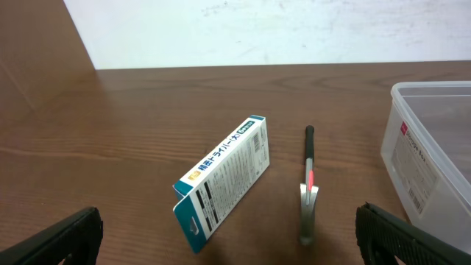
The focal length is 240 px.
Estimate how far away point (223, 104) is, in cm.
47.1
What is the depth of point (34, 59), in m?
0.519
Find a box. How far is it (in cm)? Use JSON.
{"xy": [211, 188], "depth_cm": 23.0}
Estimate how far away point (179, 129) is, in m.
0.416
